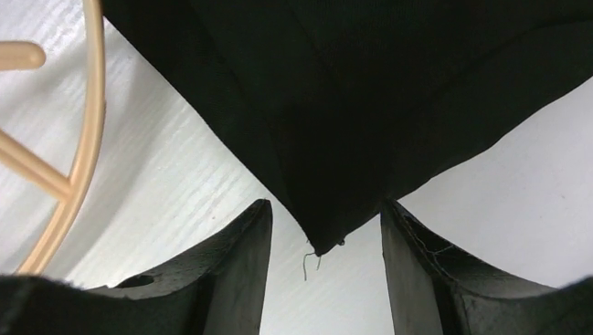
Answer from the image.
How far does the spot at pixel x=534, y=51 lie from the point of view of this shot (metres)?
Roughly 0.184 metres from the viewpoint.
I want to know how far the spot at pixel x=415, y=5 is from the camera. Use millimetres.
Looks like 169 millimetres.
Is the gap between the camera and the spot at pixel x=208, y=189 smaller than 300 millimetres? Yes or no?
yes
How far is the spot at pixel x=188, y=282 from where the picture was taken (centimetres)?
Its depth is about 7.4 centimetres.
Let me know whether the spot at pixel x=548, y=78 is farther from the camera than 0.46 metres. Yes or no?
no
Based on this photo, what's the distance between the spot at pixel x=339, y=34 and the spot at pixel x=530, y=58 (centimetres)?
9.8 centimetres
